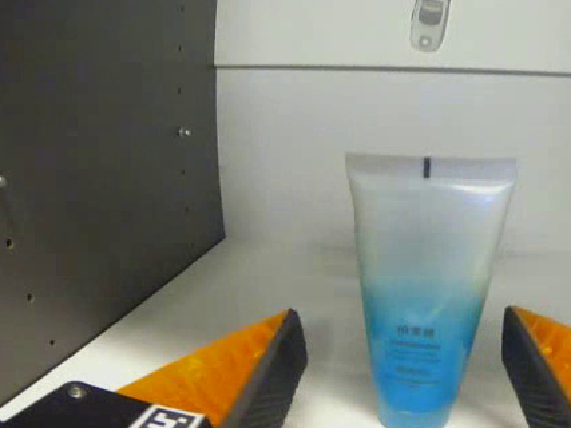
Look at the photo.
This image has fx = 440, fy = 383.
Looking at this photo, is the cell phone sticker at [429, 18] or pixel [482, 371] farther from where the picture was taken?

the cell phone sticker at [429, 18]

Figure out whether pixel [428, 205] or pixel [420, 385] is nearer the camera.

pixel [428, 205]

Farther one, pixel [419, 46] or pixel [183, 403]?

pixel [419, 46]

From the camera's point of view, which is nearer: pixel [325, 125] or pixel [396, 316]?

pixel [396, 316]

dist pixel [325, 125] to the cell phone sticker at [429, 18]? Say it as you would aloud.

eleven centimetres

